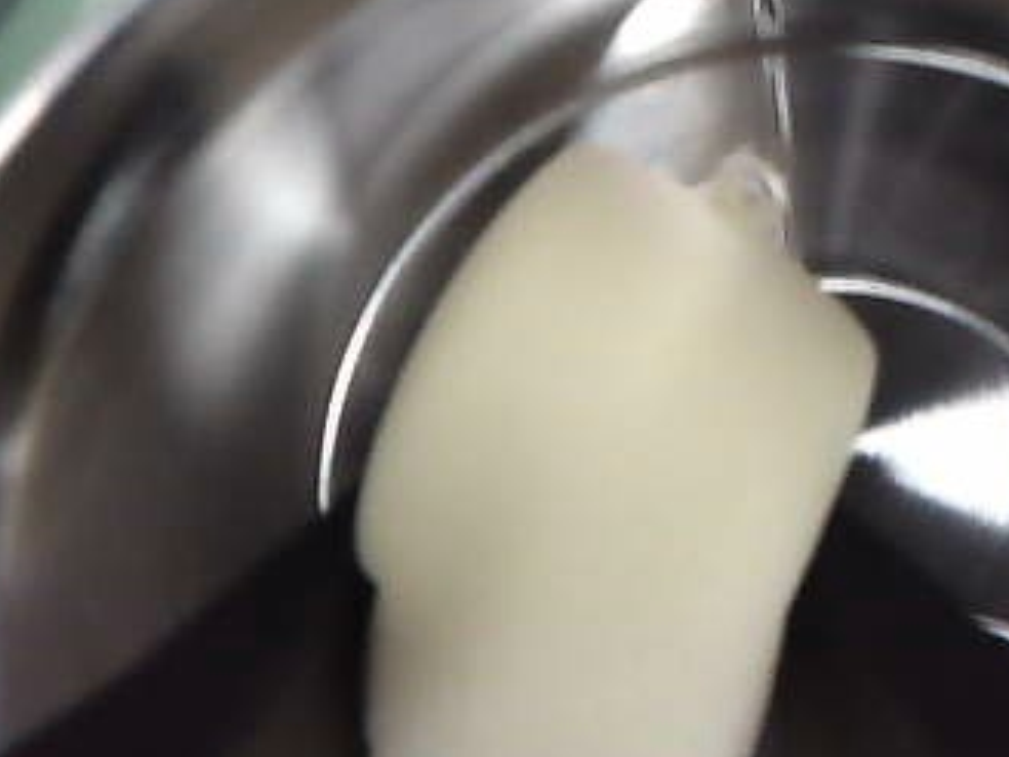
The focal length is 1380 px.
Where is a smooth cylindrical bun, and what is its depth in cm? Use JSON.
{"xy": [595, 567], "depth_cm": 9.2}
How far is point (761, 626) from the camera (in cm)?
9.3
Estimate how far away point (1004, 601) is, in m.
0.144
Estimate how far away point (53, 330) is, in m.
0.110
